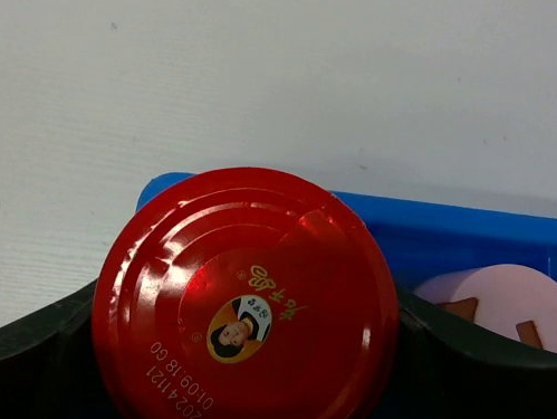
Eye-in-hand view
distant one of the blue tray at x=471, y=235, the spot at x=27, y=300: the spot at x=27, y=300
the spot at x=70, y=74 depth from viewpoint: 26 centimeters
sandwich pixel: not in the image
